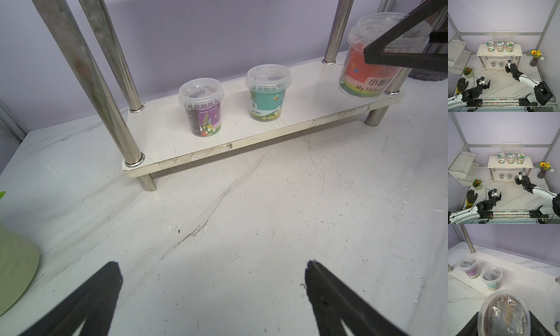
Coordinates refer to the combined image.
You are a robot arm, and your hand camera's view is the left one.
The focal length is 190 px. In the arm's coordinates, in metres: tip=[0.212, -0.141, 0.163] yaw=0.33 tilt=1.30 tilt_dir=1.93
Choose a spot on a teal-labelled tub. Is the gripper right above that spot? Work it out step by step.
Teal-labelled tub: pixel (267, 96)
Going straight down, the gripper lands at: (230, 329)
Offset right in the image ≈ 0.079 m
Offset up in the image ≈ 0.242 m
Image right, in the arm's axes = (cos(yaw), sin(yaw)) = (cos(0.33), sin(0.33)) = (0.946, 0.324)
Image up, in the arm's axes = (-sin(yaw), cos(yaw)) = (-0.324, 0.946)
Move = offset right × image right + offset up × image up = 0.079 × (0.946, 0.324) + 0.242 × (-0.324, 0.946) = (-0.004, 0.255) m
New position = tip + move = (0.212, -0.141) + (-0.004, 0.255) = (0.208, 0.114) m
Distance to move = √((-0.004)² + 0.255²) = 0.255 m
Lined up (within 0.02 m)? 0.255 ≥ 0.02, so no
